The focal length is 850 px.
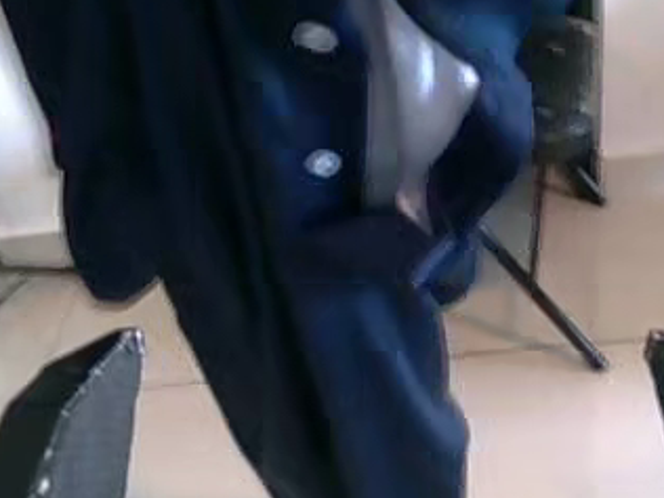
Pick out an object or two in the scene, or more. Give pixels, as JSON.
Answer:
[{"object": "hanging garment", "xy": [291, 19]}]

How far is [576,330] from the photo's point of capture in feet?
3.776

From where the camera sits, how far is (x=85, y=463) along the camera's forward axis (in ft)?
0.283

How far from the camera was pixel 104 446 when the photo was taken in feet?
0.305

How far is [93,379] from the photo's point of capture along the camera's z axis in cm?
9.0

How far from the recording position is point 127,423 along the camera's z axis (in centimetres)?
10.7
